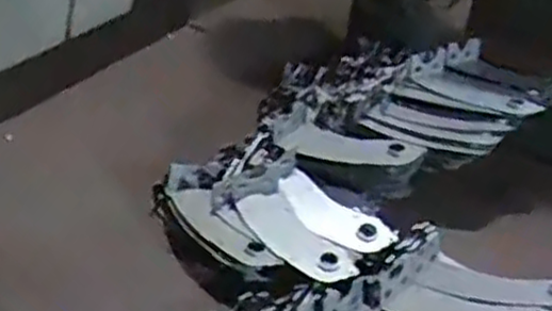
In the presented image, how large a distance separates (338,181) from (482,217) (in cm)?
26.0

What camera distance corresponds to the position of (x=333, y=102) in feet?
3.53

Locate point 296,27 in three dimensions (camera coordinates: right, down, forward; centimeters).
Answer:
(3.6, -21.8, 136.0)

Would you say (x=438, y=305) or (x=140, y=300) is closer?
(x=438, y=305)

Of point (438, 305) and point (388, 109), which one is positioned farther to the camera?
point (388, 109)

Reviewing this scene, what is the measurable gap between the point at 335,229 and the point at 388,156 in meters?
0.12

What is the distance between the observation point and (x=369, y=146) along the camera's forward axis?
990 millimetres

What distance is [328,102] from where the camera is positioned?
107.6 centimetres

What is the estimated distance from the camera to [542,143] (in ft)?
3.63

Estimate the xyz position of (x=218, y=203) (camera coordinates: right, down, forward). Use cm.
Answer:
(-6.8, 5.8, 94.7)

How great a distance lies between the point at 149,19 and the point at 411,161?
113.2 cm

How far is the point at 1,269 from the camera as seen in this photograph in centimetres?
97.0

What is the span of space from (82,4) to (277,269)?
1.20m

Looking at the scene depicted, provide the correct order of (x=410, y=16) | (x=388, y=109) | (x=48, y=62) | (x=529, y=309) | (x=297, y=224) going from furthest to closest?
(x=48, y=62), (x=410, y=16), (x=388, y=109), (x=297, y=224), (x=529, y=309)

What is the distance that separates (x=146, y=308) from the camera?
3.057ft

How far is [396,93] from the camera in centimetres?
106.0

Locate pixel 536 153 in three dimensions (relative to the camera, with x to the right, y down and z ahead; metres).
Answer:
(0.367, -0.002, 1.112)

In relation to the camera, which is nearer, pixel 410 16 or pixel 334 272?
pixel 334 272

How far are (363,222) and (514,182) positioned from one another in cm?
31.2

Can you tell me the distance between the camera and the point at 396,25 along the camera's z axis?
1417mm

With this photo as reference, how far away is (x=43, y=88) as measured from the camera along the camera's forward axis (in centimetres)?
195.2

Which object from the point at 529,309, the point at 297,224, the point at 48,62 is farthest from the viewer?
the point at 48,62

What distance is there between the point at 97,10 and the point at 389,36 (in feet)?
2.54
